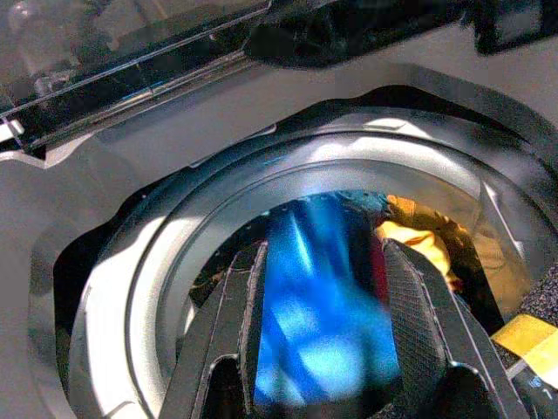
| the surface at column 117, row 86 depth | 30 cm |
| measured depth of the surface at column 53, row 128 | 29 cm |
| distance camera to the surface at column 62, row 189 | 28 cm |
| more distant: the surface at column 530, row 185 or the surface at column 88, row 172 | the surface at column 530, row 185 |
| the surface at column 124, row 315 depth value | 34 cm |
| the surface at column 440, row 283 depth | 8 cm |
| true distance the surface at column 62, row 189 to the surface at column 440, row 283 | 29 cm |
